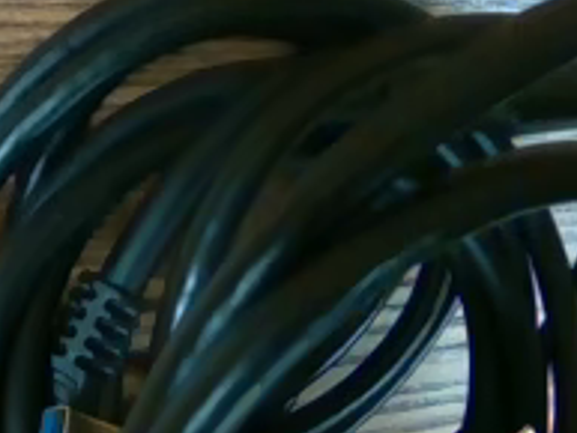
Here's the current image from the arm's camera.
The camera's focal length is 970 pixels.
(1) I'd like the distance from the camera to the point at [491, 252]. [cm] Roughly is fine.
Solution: 15
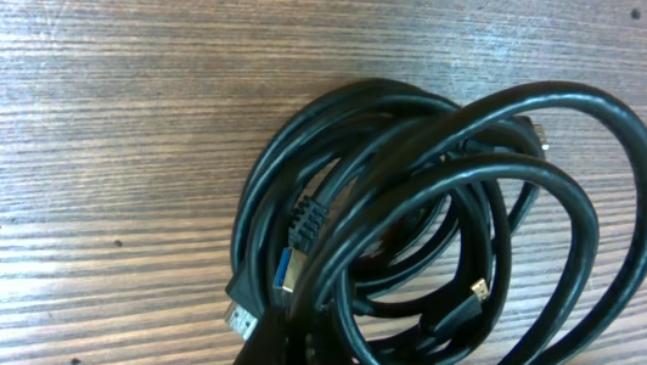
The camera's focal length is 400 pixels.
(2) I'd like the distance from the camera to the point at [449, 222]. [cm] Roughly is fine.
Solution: 16
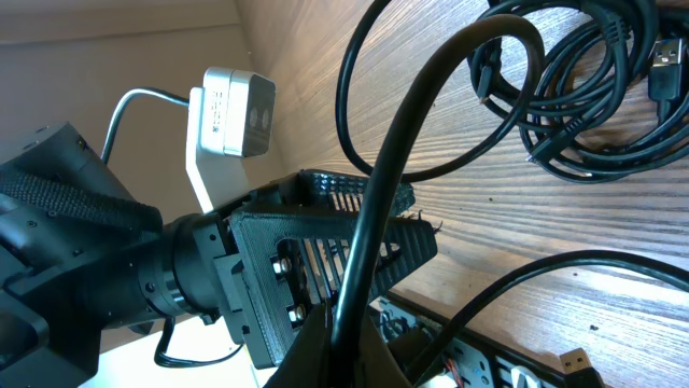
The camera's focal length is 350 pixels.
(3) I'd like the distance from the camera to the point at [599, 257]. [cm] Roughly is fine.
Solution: 25
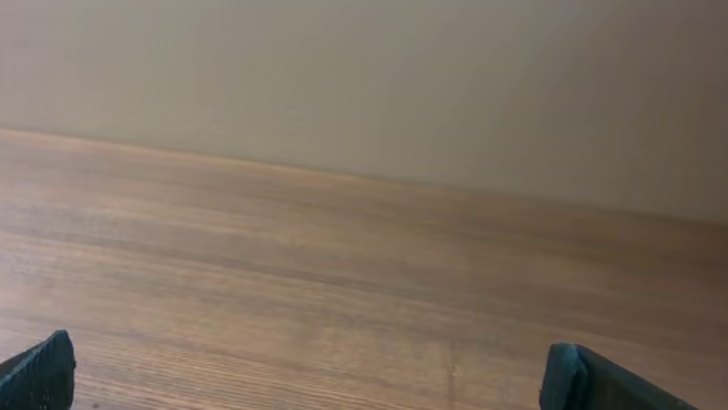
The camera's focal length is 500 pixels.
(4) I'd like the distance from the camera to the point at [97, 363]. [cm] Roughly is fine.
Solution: 32
